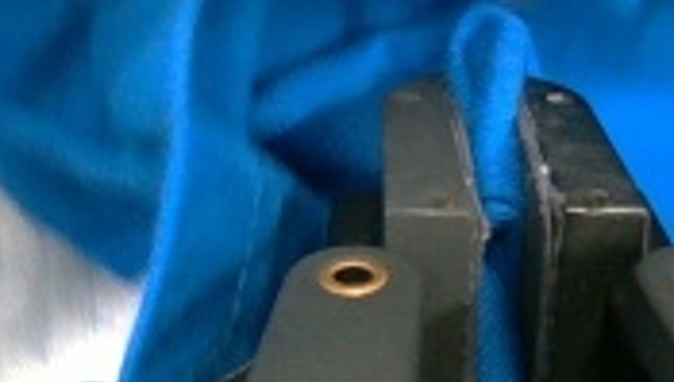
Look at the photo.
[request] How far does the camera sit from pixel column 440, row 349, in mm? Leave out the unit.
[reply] 79
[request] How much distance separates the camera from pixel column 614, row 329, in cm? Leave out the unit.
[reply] 7.6
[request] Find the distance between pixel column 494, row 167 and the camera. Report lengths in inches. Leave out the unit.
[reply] 3.5
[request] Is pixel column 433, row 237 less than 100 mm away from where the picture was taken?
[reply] yep
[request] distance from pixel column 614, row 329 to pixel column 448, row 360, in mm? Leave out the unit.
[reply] 16
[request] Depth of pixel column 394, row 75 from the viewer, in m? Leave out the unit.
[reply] 0.106
